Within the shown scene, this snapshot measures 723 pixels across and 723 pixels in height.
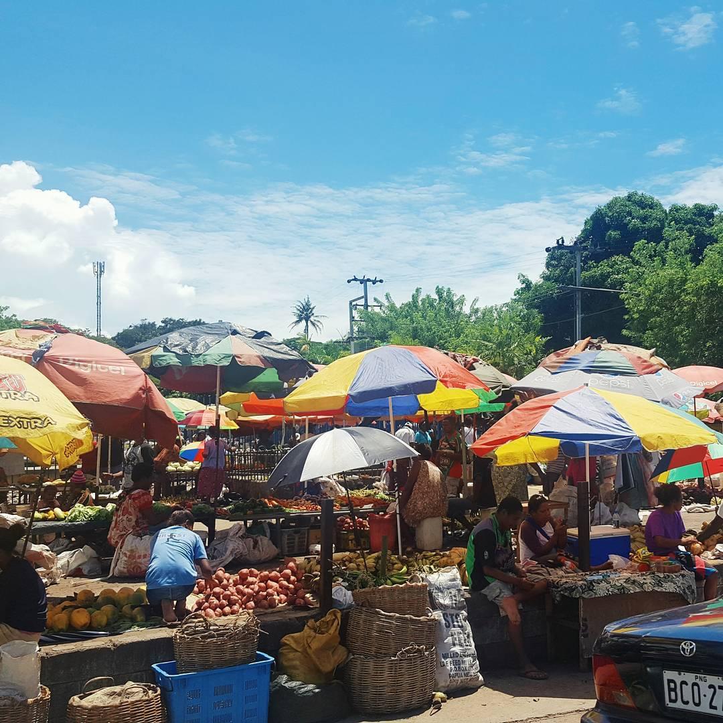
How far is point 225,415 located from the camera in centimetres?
2022

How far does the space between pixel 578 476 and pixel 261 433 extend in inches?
857

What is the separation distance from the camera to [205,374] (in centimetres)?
1073

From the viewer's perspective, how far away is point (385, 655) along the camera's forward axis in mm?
6395

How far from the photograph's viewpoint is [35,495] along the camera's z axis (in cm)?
607

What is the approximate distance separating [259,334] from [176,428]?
3.54 metres

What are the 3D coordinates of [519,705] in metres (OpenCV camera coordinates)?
(1.33, 2.91, 6.41)

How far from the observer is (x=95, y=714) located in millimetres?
5203

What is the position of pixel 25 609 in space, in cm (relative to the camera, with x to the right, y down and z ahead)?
(-235, 174, 532)

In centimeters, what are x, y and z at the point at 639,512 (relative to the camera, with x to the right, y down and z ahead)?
(561, 305, 1531)

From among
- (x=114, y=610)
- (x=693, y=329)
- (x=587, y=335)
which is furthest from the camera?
(x=587, y=335)

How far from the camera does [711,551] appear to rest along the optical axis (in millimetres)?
9320

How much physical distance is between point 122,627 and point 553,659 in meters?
4.20

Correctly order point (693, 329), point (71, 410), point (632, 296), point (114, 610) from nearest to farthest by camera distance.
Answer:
point (71, 410)
point (114, 610)
point (693, 329)
point (632, 296)

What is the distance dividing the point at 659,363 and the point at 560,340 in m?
34.3

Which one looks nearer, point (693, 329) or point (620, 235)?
point (693, 329)

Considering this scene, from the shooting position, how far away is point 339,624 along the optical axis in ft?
21.5

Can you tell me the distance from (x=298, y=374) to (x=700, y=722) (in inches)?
324

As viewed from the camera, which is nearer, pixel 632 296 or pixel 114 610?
pixel 114 610

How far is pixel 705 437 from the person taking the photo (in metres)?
7.03

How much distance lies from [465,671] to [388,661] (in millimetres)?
893

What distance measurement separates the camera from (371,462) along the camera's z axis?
7340 mm

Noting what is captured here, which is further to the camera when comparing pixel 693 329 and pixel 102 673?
pixel 693 329
